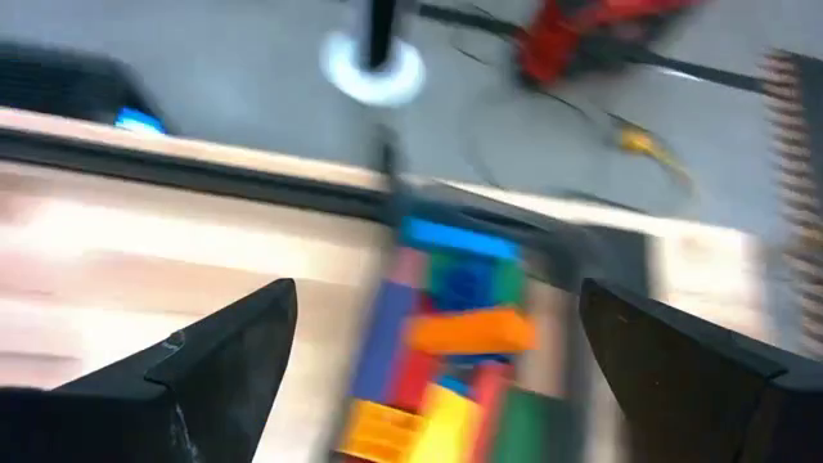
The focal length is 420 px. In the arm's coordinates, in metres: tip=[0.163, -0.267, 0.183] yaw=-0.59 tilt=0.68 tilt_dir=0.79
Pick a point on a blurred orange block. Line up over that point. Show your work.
Blurred orange block: at (475, 331)
Going straight down, the gripper lands at: (386, 336)
Offset right in the image ≈ 0.054 m
Offset up in the image ≈ 0.002 m
Image right, in the arm's axes = (cos(yaw), sin(yaw)) = (cos(-0.59), sin(-0.59)) = (0.831, -0.556)
Image up, in the arm's axes = (-sin(yaw), cos(yaw)) = (0.556, 0.831)
Move = offset right × image right + offset up × image up = 0.054 × (0.831, -0.556) + 0.002 × (0.556, 0.831) = (0.046, -0.028) m
Goal = tip + move = (0.163, -0.267) + (0.046, -0.028) = (0.209, -0.295) m
Length of the move = √(0.046² + (-0.028)²) = 0.054 m
Lined up before moving (within 0.02 m)? 0.054 ≥ 0.02, so no
